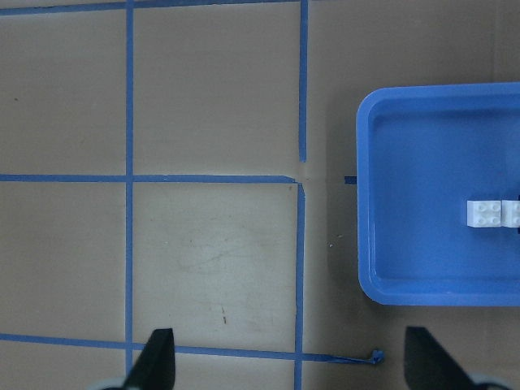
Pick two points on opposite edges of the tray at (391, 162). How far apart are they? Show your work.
Real size ≈ 26.5 cm
Opposite edges: (437, 85), (437, 305)
Size in the image = 305 - 85 = 220 px
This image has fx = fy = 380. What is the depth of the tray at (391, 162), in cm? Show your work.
Depth = focal length * real size / size in the image = 380 * 26.5 / 220 = 45.8 cm
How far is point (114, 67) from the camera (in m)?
0.529
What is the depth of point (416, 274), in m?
0.488
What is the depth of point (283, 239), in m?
0.508
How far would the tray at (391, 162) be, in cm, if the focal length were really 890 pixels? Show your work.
Depth = focal length * real size / size in the image = 890 * 26.5 / 220 = 107.2 cm
